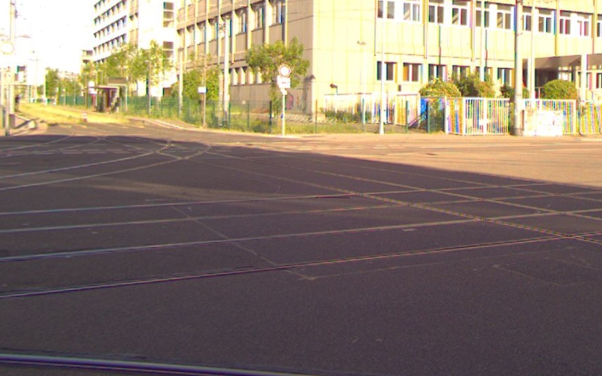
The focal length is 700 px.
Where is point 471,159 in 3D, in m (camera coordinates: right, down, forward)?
(5.04, -0.80, 20.40)

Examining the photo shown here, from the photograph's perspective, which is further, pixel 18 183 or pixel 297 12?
pixel 297 12

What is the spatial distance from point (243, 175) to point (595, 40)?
5598cm

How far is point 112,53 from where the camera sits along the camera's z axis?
77985 millimetres

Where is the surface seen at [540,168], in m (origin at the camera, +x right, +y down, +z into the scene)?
(6.00, -0.46, 17.18)

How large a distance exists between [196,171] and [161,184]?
112 inches

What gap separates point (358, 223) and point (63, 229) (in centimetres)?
376

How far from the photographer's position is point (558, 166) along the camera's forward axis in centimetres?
1760

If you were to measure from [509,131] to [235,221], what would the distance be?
98.8 feet

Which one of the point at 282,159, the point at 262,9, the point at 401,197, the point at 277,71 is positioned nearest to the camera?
the point at 401,197

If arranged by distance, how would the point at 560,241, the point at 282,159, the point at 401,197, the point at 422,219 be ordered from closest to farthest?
the point at 560,241, the point at 422,219, the point at 401,197, the point at 282,159

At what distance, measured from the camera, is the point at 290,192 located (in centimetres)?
1288

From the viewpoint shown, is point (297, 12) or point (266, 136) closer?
point (266, 136)

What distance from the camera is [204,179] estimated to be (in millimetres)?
15104

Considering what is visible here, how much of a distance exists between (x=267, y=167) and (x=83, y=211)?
24.0ft

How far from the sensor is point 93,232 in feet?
29.9

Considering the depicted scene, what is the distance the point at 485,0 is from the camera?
56.8 metres

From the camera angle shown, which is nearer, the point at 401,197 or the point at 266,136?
the point at 401,197

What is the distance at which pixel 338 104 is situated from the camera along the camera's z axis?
52149 mm

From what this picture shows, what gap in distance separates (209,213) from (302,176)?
5.26m

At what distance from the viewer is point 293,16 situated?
53.0 meters

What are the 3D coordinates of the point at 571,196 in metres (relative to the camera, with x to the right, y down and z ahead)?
(4.74, 0.17, 12.01)

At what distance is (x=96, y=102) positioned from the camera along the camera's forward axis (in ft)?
262
